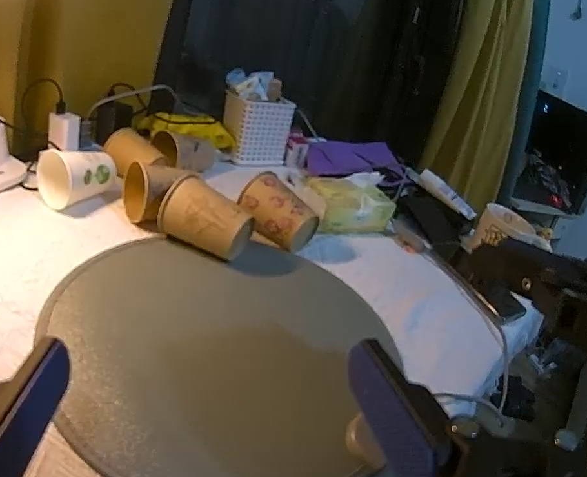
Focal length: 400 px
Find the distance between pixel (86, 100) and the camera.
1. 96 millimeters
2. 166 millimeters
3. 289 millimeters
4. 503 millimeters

4. 503 millimeters

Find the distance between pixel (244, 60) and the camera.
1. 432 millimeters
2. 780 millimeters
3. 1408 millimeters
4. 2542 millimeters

2. 780 millimeters

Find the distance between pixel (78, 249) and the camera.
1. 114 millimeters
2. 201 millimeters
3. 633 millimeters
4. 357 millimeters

4. 357 millimeters

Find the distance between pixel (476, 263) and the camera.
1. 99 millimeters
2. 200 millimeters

2. 200 millimeters

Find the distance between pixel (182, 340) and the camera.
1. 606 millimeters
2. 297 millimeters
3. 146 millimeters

2. 297 millimeters

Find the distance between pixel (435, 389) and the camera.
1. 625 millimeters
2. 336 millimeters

2. 336 millimeters

